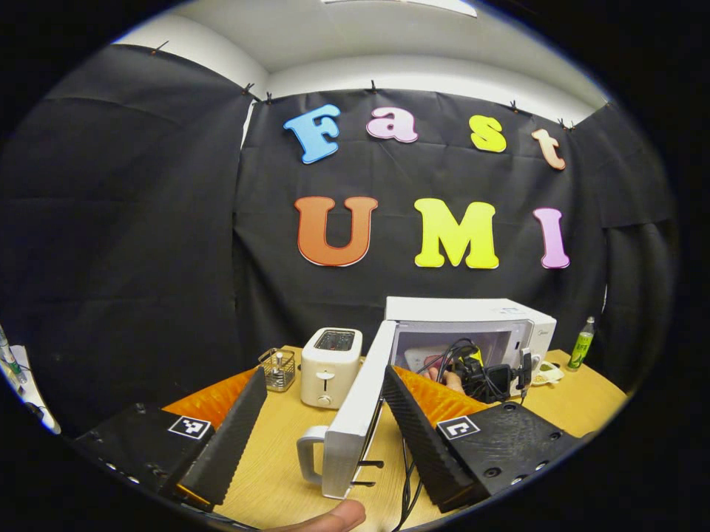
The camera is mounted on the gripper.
**What depth would a depth sensor at the camera report for point <523, 347>?**
387 millimeters

**what depth is point <342, 420> at**
143 millimeters

**What distance separates point <366, 206> from the camera?**
865 millimeters

